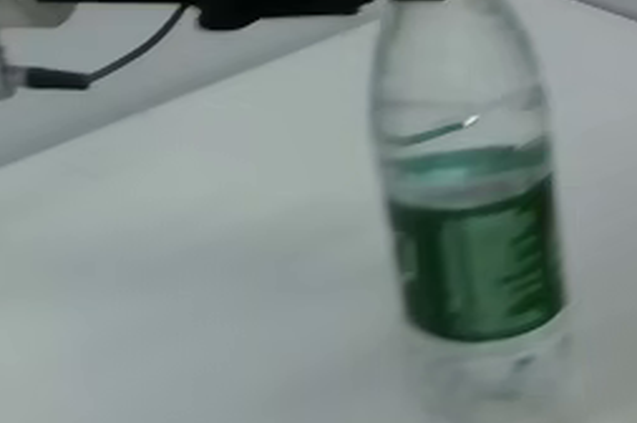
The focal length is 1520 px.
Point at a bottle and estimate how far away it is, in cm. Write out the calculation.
Position in the image: (456, 81)
Opposite edges: (382, 173), (552, 157)
Size in the image = √((552 − 382)² + (173 − 157)²) = 171 px
Real size ≈ 5.7 cm
Distance from the camera = focal length × real size / size in the image = 1520 × 5.7 / 171 = 50.7 cm
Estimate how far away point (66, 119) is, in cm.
94.8
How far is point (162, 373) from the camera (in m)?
0.664
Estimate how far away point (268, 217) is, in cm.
77.6
